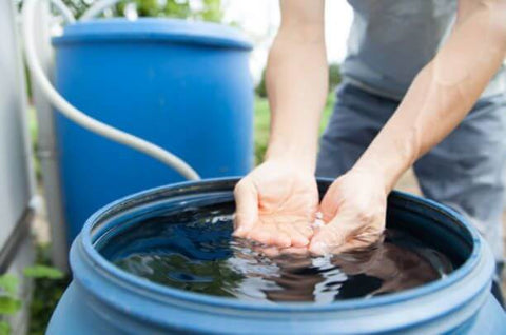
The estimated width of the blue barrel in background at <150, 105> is 1.9 feet.
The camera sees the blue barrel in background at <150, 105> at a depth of 6.2 feet.
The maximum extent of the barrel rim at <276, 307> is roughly 1.8 feet.
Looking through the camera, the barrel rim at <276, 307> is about 3.0 feet away.
